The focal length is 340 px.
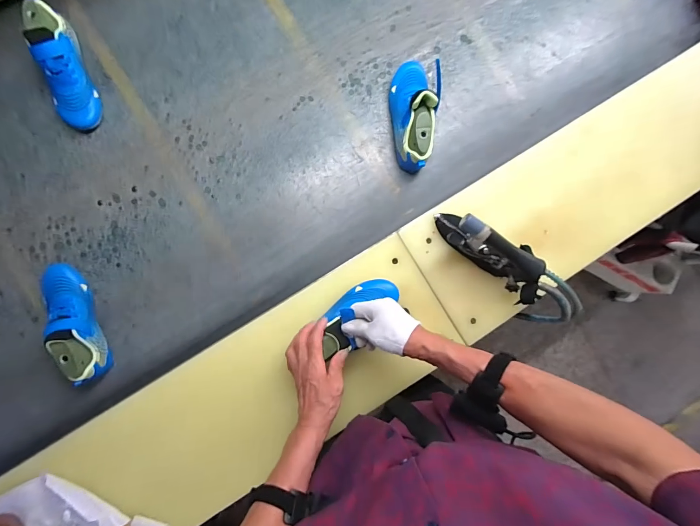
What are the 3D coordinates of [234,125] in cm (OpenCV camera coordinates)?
(-24.0, -28.5, 69.7)

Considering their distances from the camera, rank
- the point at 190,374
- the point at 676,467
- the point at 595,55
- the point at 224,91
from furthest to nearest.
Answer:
the point at 595,55, the point at 224,91, the point at 190,374, the point at 676,467

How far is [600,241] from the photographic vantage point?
729mm

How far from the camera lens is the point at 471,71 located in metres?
0.747

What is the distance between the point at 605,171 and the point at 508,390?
0.573m

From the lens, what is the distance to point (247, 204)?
0.690m

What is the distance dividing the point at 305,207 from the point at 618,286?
1414mm

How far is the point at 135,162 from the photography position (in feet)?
2.224

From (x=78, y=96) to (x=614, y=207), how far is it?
1.089 meters

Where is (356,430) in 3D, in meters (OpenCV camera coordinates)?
(0.011, 0.270, 0.542)

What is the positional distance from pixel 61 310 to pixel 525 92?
1035 mm

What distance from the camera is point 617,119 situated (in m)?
0.667

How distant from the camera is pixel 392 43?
0.731 metres

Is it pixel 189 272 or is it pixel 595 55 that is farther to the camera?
pixel 595 55

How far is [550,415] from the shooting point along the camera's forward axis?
36.8cm

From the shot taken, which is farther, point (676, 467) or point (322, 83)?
point (322, 83)

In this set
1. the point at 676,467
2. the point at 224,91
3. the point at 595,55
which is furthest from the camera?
the point at 595,55

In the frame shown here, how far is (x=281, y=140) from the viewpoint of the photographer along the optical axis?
27.38 inches

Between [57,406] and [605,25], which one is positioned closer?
[57,406]

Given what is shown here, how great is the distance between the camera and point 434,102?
2.094ft

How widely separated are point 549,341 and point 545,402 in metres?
1.269

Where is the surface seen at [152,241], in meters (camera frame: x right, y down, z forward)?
(-0.397, -0.042, 0.672)

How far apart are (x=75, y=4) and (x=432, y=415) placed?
40.90 inches
